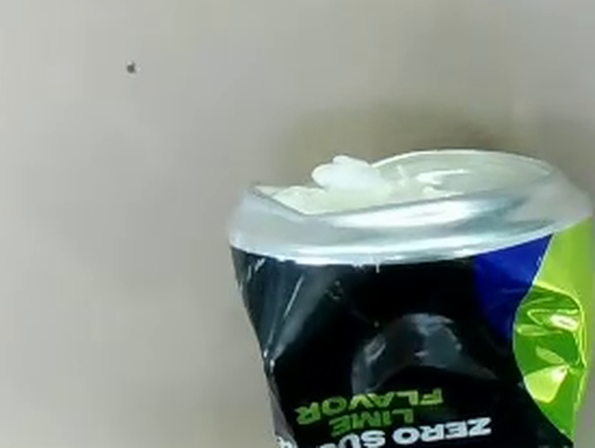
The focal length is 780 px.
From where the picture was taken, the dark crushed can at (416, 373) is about 106 mm away.
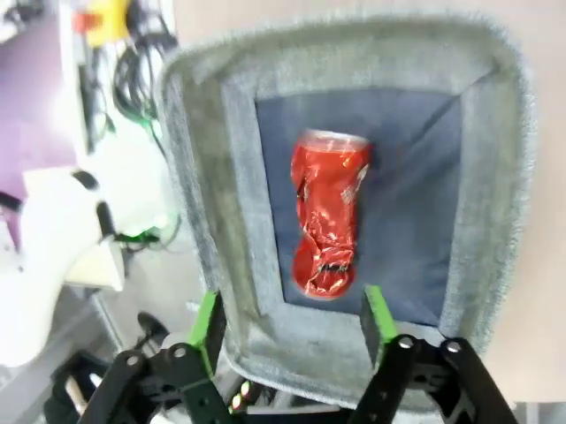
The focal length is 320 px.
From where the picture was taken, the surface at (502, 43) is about 109 mm away.
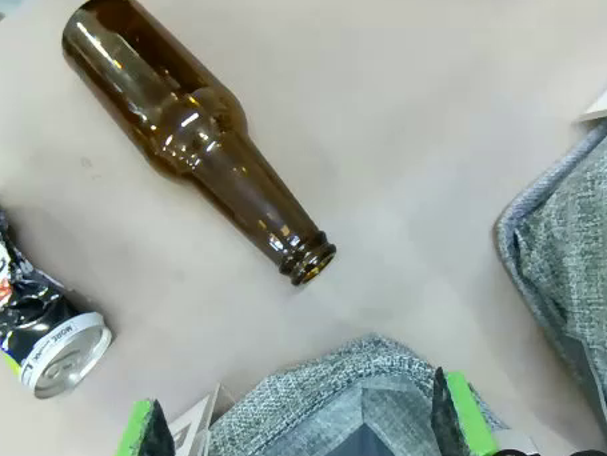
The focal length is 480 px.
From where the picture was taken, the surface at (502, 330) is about 231 mm away.
